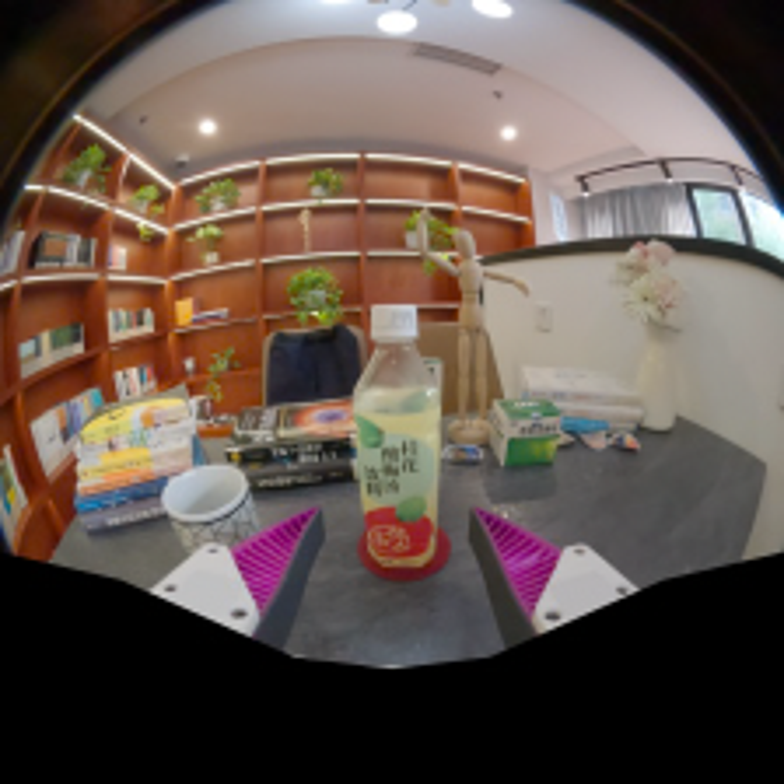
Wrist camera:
Estimate depth: the plastic bottle at (397, 397). Answer: It's about 7.1 inches away.
Not the length, the width: how wide is the plastic bottle at (397, 397)? Answer: About 2.0 inches across.
What is the distance between the camera and the red coaster at (442, 544)? Answer: 10.2 inches, roughly.
